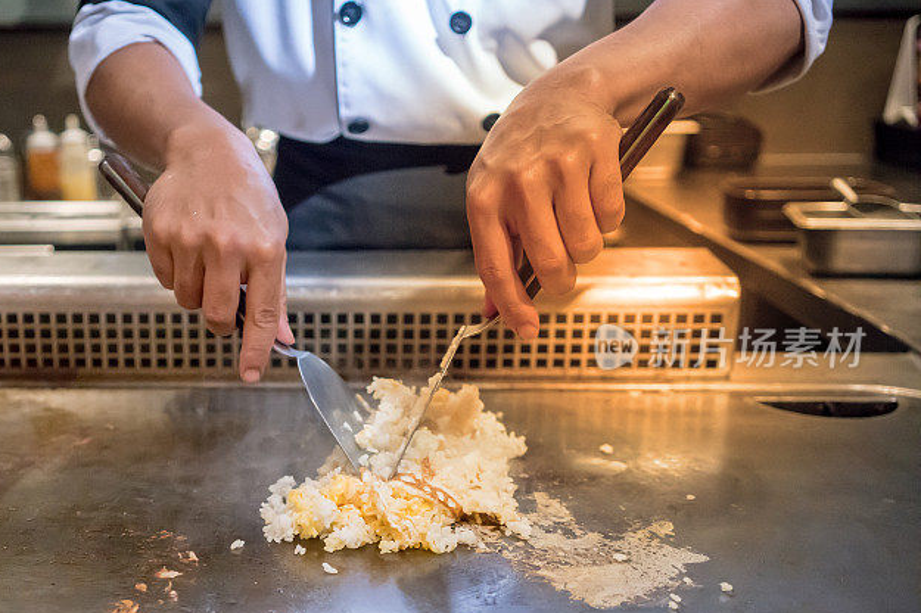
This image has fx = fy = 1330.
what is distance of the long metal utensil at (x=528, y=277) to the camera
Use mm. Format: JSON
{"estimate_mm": 805}
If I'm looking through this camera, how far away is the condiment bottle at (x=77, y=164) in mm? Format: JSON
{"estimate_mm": 1969}
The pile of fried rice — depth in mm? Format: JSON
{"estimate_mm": 806}
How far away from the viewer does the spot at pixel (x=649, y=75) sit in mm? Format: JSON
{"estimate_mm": 821}
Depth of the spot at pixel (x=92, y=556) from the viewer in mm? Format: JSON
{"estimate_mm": 776}
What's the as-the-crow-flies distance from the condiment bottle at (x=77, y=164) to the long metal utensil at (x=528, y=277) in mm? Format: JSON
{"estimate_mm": 1285}
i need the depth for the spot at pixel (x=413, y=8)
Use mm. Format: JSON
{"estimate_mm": 1060}
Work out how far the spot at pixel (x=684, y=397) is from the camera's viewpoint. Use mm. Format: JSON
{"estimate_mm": 980}
